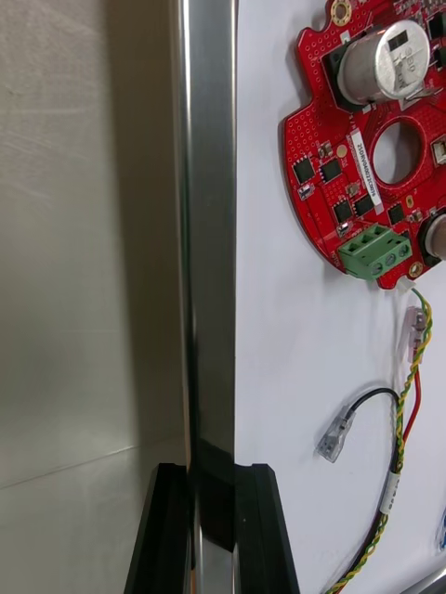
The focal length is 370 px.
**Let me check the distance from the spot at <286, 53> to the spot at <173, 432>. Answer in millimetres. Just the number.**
117

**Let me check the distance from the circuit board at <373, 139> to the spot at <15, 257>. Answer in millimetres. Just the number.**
112

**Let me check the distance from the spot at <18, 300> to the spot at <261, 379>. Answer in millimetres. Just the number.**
81

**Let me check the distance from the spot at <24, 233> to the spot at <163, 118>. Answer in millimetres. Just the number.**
44

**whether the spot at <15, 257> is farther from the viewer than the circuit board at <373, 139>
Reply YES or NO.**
NO

